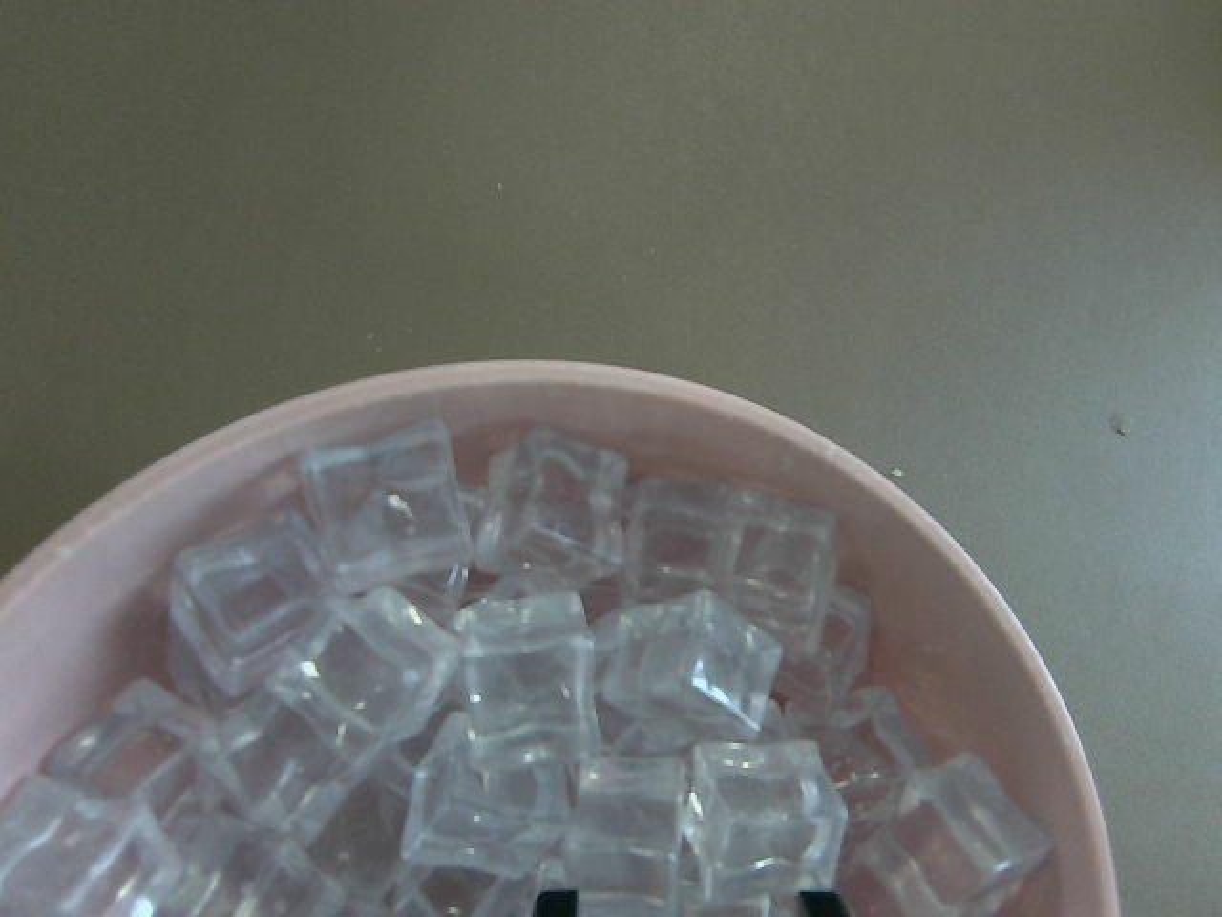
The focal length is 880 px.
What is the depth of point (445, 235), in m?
0.234
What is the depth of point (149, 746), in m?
0.166
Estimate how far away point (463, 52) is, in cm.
23.9
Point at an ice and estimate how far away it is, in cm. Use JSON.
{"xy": [384, 497], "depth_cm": 15.3}
